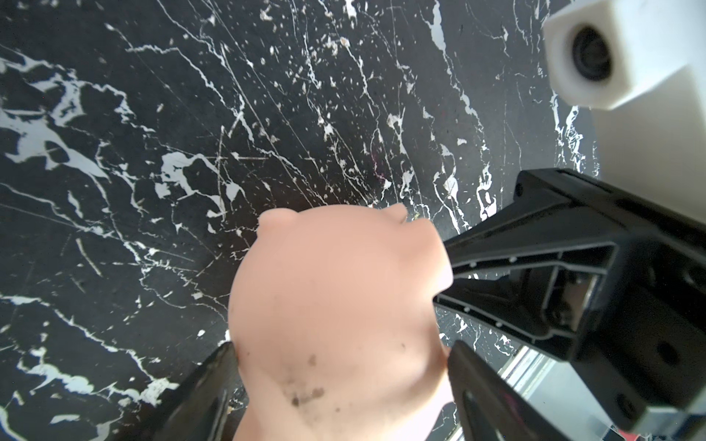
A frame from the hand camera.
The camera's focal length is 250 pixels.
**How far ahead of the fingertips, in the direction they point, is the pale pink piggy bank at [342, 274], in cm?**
I'd say 0.6 centimeters.

